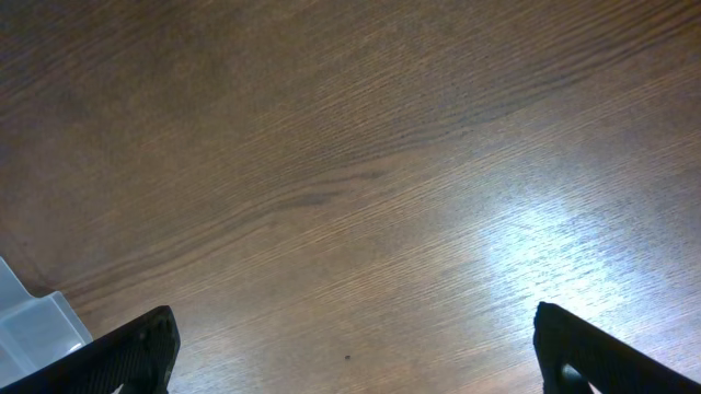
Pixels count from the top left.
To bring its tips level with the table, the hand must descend 19.6 centimetres.
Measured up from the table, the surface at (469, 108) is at 0.0 centimetres.
